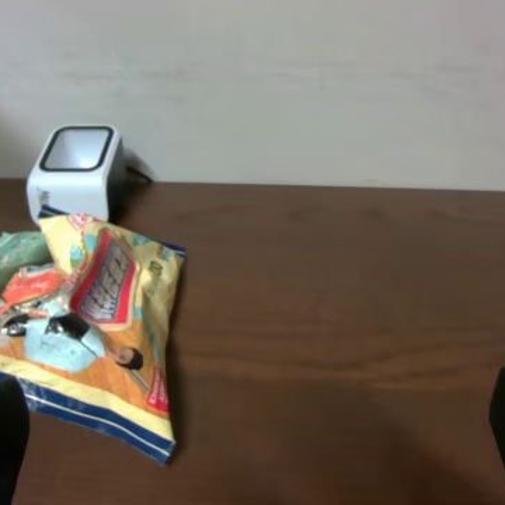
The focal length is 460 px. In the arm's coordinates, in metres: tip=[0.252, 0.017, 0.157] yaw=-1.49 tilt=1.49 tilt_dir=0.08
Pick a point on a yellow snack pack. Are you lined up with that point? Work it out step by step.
Yellow snack pack: at (79, 341)
Spot straight below the gripper: below the picture
Error right in the picture ~ -0.098 m
Error up in the picture ~ 0.130 m
Picture right, in the arm's axes = (cos(yaw), sin(yaw)) = (cos(-1.49), sin(-1.49)) = (0.081, -0.997)
Picture up, in the arm's axes = (-sin(yaw), cos(yaw)) = (0.997, 0.081)
Move = error right * picture right + error up * picture up = -0.098 * (0.081, -0.997) + 0.130 * (0.997, 0.081) = (0.122, 0.108) m
Goal = tip + move = (0.252, 0.017) + (0.122, 0.108) = (0.374, 0.125) m
Distance to move = sqrt(0.122**2 + 0.108**2) = 0.163 m
Lined up (within 0.02 m)? 0.163 >= 0.02, so no
